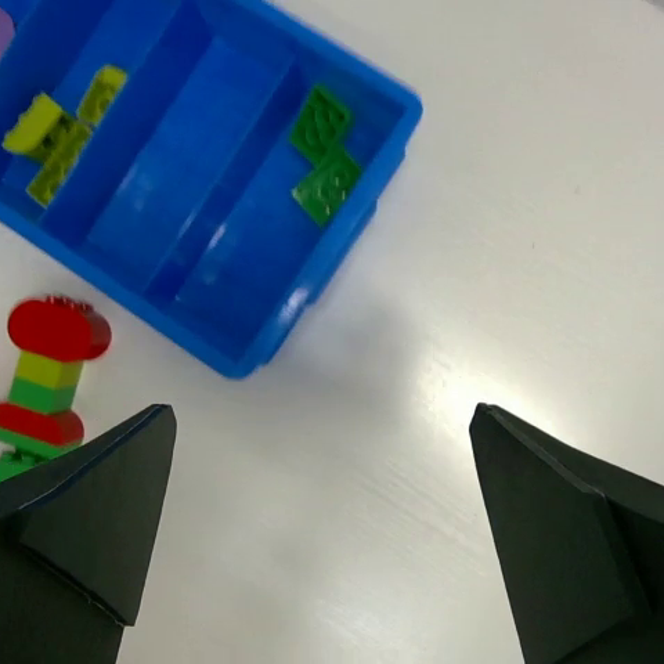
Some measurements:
Left/right direction to push the blue tray at (181,179) to the green brick at (43,400): left.
In this picture, the green lego at (327,187) is positioned, with respect to the green brick at (43,400), to the right.
Considering only the image's vertical axis, the way the green brick at (43,400) lies from the green lego at (327,187) is down.
Sliding the green brick at (43,400) over to the blue tray at (181,179) would move it in the image in this vertical direction: up.
